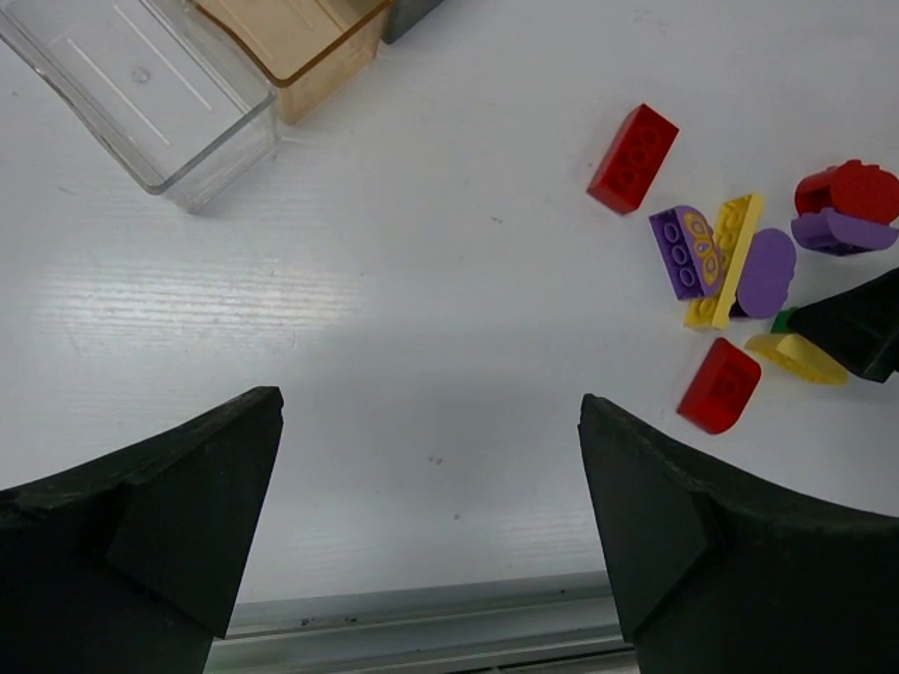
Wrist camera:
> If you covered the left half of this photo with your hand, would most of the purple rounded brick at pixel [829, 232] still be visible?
Yes
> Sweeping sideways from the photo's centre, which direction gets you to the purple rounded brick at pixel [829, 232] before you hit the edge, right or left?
Right
